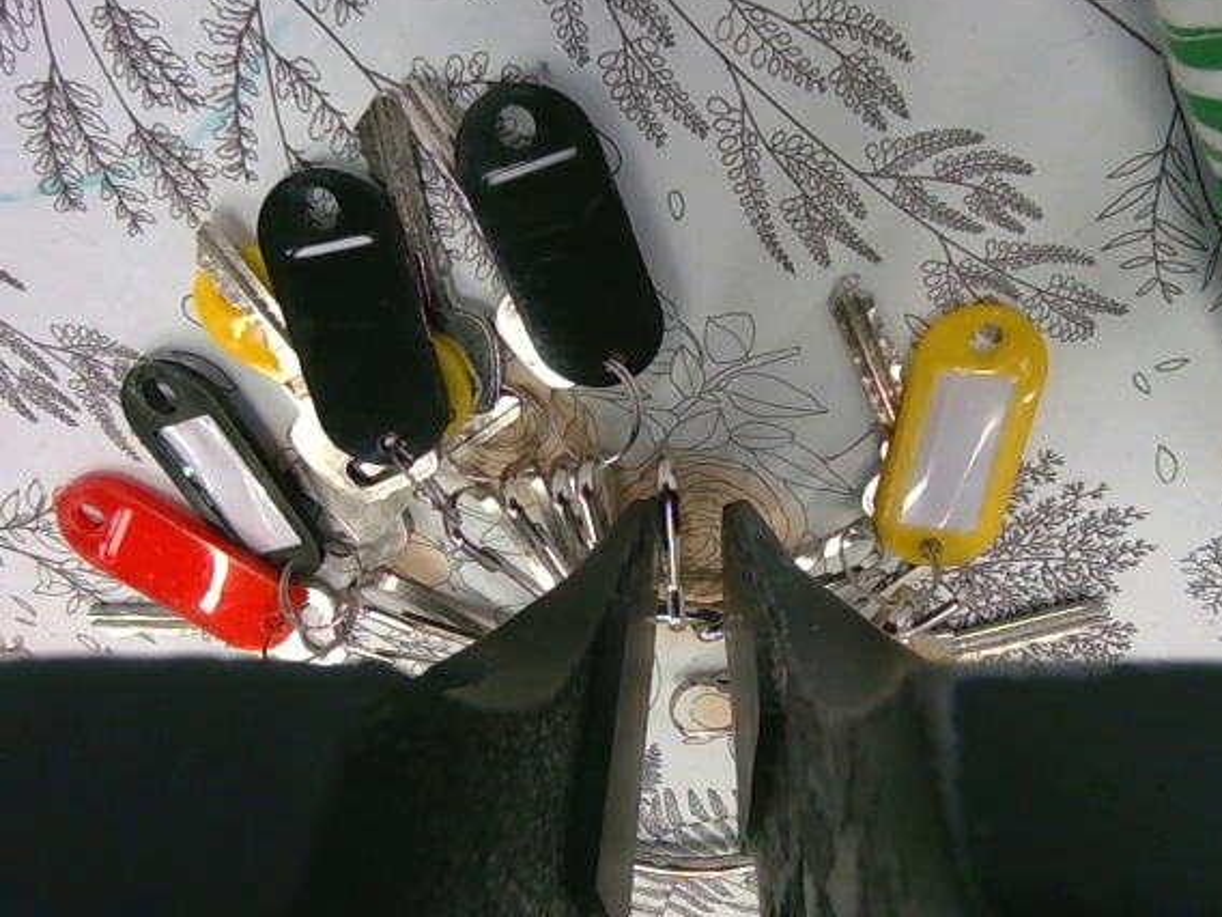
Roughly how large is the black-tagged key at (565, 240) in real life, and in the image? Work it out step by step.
True size: about 4.5 cm
Opposite edges: (497, 89), (620, 362)
Size in pixels = sqrt((620 - 497)^2 + (362 - 89)^2) = 299 px
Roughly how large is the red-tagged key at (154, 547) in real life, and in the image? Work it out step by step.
True size: about 4.9 cm
Opposite edges: (60, 491), (291, 630)
Size in pixels = sqrt((291 - 60)^2 + (630 - 491)^2) = 270 px
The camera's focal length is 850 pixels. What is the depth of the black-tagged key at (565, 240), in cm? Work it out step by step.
Depth = focal length * true size / size in pixels = 850 * 4.5 / 299 = 12.8 cm
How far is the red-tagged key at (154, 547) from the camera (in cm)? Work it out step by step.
Depth = focal length * true size / size in pixels = 850 * 4.9 / 270 = 15.4 cm
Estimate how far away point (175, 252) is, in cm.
13.6
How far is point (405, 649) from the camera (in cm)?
17.3
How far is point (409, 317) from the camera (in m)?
0.134
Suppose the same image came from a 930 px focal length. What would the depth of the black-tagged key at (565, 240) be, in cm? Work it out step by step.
Depth = focal length * true size / size in pixels = 930 * 4.5 / 299 = 14.0 cm
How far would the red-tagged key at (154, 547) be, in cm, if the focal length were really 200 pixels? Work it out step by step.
Depth = focal length * true size / size in pixels = 200 * 4.9 / 270 = 3.6 cm
